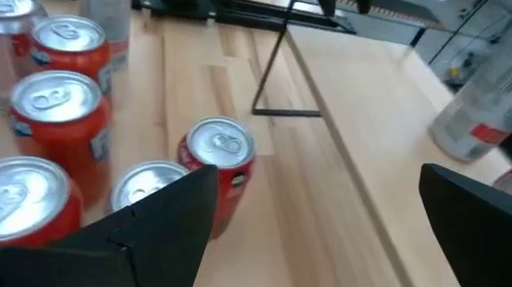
Prompt: If the Coke can at pixel [61, 108] tows the red can at pixel [215, 144] behind it, which way is the pair heading in the image, left or right?
Response: Left.

Prompt: After a horizontal flip of the picture, which one should I tell a viewer is the leftmost, the Coke can at pixel [61, 108] or the red can at pixel [215, 144]?
Response: The red can.

